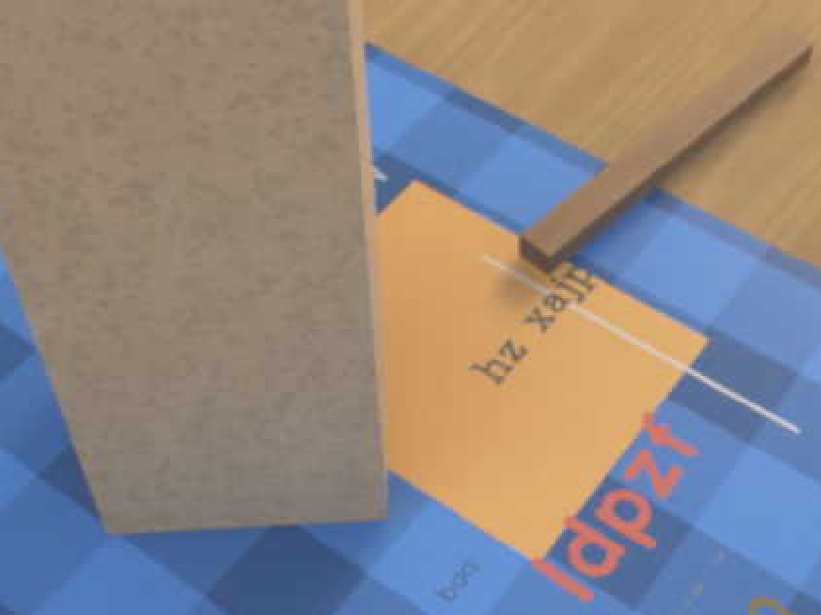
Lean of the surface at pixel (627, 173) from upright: 90°
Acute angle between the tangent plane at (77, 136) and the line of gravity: 0°
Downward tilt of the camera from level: 52°
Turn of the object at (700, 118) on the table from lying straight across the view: 44°
